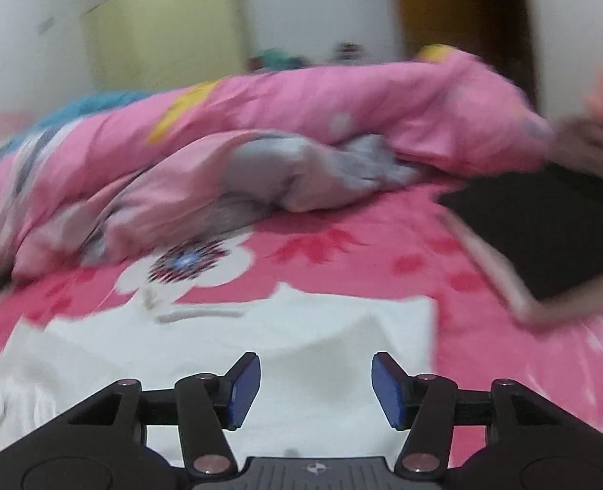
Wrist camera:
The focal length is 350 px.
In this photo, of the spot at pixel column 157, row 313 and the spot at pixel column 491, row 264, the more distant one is the spot at pixel column 157, row 313.
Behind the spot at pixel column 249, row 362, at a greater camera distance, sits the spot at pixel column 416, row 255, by 0.321 m.
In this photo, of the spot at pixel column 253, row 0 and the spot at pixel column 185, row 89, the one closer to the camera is the spot at pixel column 185, row 89.
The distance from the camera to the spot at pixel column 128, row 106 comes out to 0.597 m.
